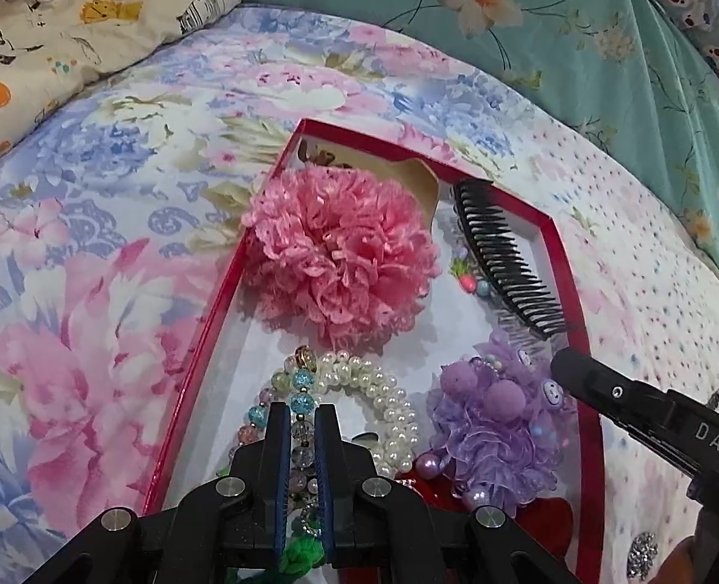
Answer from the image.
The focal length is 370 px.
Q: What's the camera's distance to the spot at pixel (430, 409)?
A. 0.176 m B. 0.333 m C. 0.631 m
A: A.
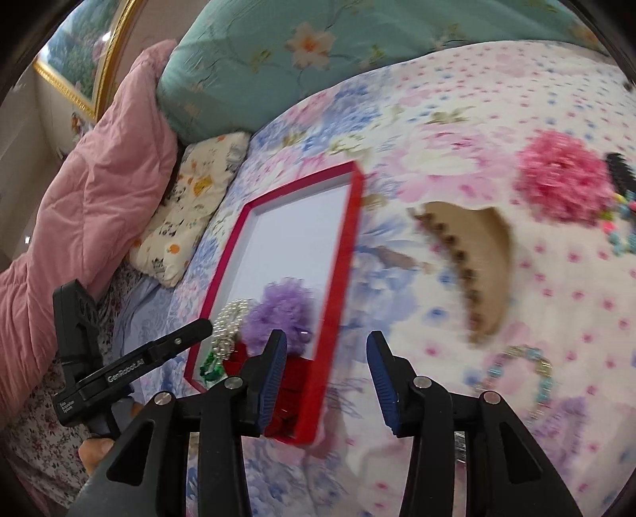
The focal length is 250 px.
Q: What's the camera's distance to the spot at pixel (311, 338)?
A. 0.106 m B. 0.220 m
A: B.
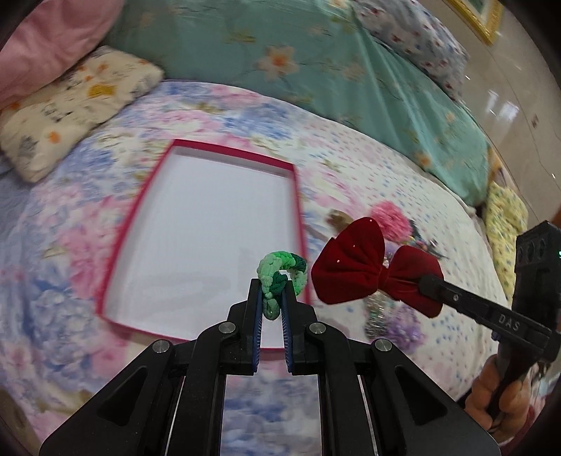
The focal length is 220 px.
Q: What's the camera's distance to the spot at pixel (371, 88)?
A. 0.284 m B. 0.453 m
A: B.
